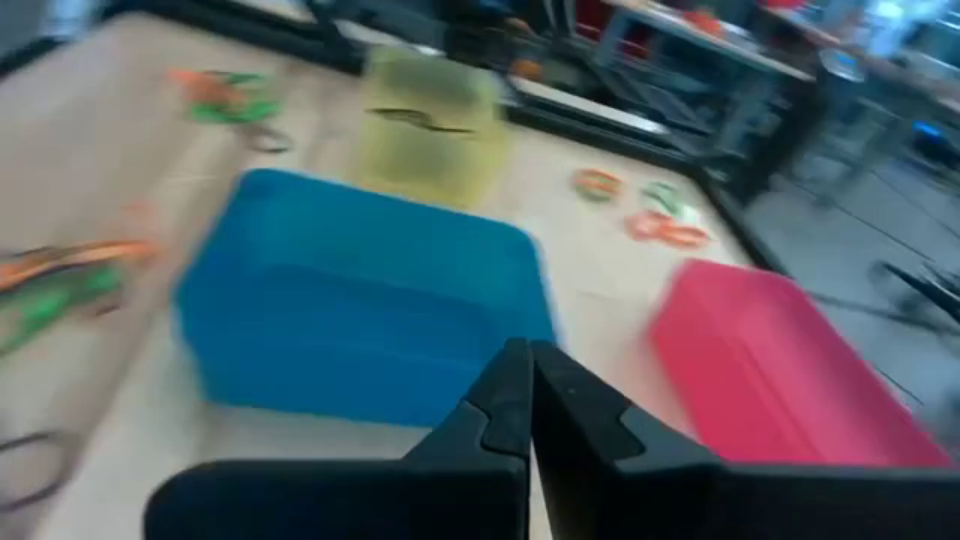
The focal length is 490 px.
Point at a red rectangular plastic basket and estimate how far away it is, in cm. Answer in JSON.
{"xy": [765, 402], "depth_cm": 28.7}
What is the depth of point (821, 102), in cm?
162.3
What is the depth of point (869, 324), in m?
2.416
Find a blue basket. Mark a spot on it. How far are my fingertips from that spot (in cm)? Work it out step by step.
Where the fingertips would meet: at (529, 355), depth: about 10.9 cm
Blue basket: at (357, 293), depth: about 33.1 cm
Forward = object depth - fingertip depth = 33.1 - 10.9 = 22.2 cm
Right of the fingertips: about -9.5 cm
Down from the fingertips: about -0.4 cm
Straight-line distance = sqrt(forward^2 + right^2 + down^2) = sqrt(22.2^2 + (-9.5)^2 + (-0.4)^2) = 24.2 cm
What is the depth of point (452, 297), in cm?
35.7
